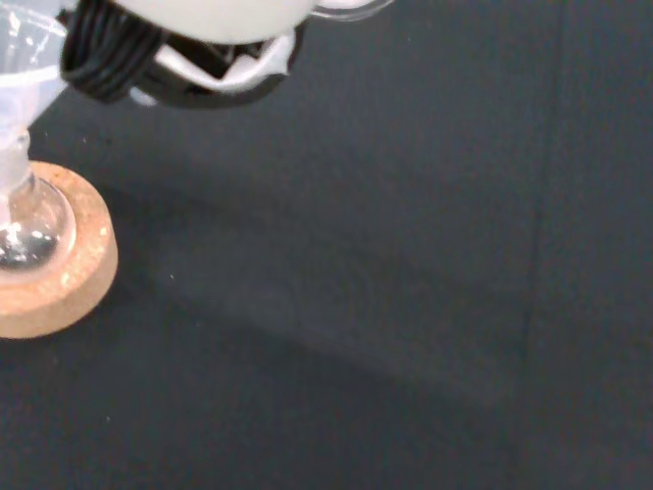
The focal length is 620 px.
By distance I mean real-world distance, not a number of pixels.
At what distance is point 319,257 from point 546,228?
142 mm

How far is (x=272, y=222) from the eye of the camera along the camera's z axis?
1.118ft

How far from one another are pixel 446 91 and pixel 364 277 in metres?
0.16

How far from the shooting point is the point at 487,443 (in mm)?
303

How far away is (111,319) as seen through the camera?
29.7 cm

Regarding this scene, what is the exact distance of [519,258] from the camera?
1.186 feet

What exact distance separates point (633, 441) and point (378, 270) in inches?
6.11

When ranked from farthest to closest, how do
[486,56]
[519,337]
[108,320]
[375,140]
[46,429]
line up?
1. [486,56]
2. [375,140]
3. [519,337]
4. [108,320]
5. [46,429]

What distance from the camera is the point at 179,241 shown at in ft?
1.06

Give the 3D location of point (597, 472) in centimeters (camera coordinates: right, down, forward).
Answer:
(13.1, 11.1, 30.7)

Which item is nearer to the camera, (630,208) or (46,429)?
(46,429)

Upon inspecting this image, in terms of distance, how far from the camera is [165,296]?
1.009 ft

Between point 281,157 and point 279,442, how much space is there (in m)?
0.16

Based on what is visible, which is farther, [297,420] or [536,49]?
[536,49]

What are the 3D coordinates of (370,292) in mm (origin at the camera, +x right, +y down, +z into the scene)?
(22, 25, 331)

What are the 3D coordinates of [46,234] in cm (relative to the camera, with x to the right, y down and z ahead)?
(-12.1, -0.5, 26.9)

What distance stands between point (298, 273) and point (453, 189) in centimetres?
11.4

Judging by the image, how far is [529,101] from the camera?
427mm

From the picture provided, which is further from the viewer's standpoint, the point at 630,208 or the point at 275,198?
the point at 630,208

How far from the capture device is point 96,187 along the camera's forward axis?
33.0cm

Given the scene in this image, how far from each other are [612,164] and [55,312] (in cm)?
34.5

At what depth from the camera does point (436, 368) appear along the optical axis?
1.042 feet

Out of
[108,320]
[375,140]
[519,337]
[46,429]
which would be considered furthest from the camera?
[375,140]
